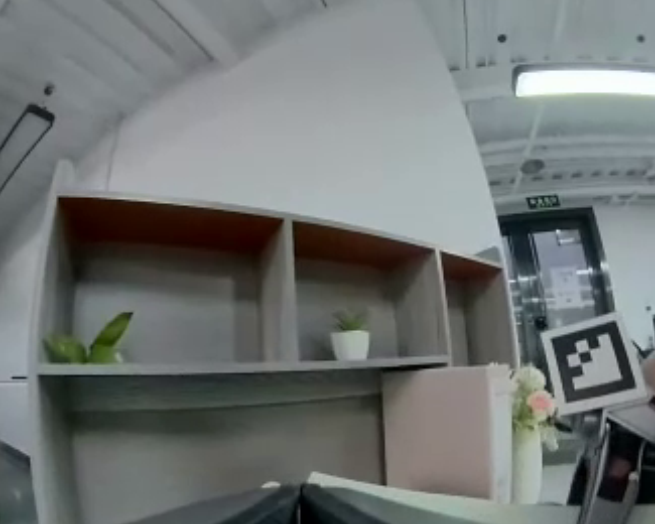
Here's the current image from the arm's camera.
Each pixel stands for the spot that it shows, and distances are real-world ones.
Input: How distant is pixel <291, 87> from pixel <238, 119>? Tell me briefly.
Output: Best guess: 28.5 centimetres.
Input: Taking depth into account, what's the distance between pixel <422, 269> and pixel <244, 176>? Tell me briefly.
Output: Around 93.8 centimetres.
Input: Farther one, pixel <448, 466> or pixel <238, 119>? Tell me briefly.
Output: Pixel <238, 119> is deeper.
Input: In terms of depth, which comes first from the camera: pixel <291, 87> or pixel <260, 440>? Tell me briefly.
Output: Pixel <260, 440> is closer.
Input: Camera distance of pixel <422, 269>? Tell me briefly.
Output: That's 61.1 centimetres.
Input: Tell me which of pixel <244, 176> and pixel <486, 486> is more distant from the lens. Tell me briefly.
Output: The more distant is pixel <244, 176>.
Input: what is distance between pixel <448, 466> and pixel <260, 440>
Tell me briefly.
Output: About 30.7 centimetres apart.
